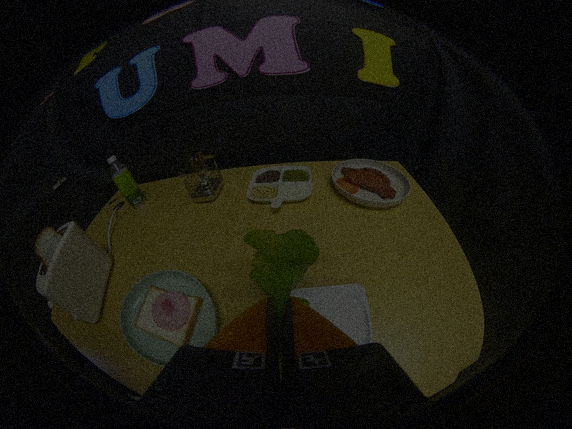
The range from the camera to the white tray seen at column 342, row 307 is 23.7 centimetres.
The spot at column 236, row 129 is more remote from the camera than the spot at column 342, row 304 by 33.5 centimetres.
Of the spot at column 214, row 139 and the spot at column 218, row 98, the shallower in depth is the spot at column 218, row 98.
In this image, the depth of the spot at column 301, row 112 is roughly 54.3 centimetres.
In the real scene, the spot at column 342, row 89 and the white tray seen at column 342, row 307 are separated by 65.7 centimetres, point to point.
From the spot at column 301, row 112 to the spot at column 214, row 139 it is 30.7 centimetres.
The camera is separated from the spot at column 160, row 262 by 34.5 centimetres.
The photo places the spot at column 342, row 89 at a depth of 47.5 centimetres.
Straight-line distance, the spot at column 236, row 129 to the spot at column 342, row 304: 62.4 centimetres.
